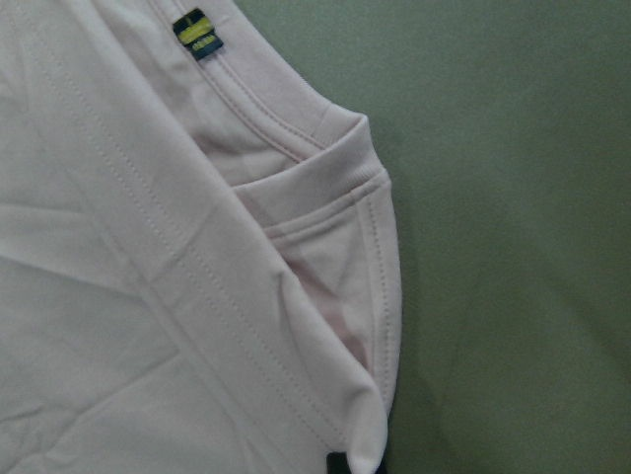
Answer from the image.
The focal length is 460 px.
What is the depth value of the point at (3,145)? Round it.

16 centimeters

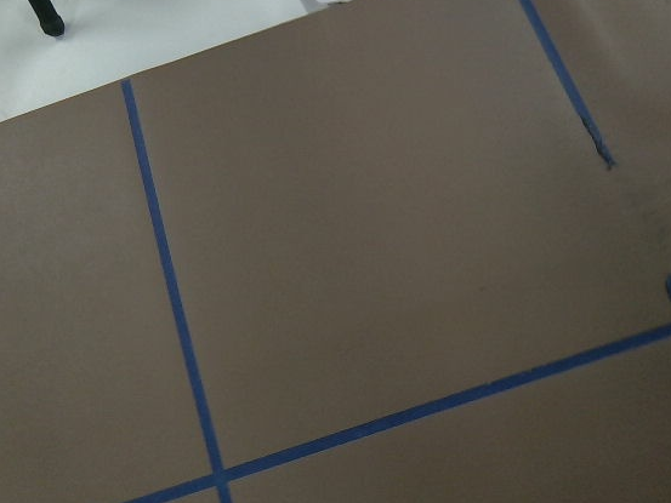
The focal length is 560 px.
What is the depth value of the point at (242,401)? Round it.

48 centimeters

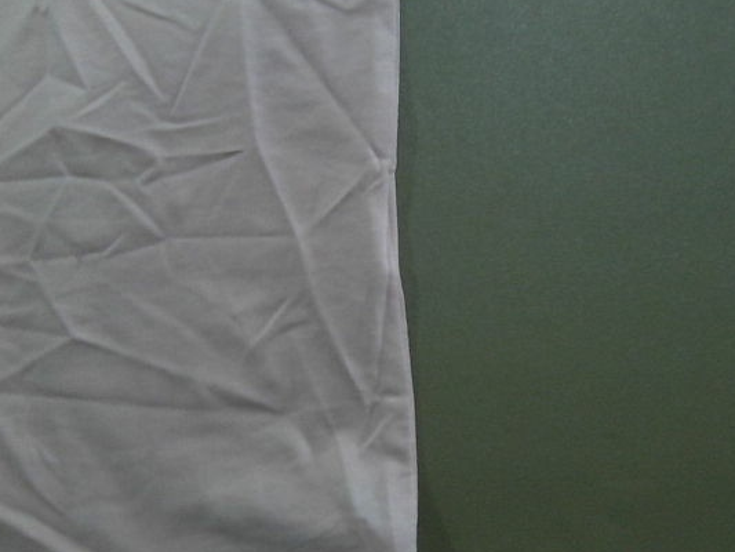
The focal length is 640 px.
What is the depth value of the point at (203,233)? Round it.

20 centimeters

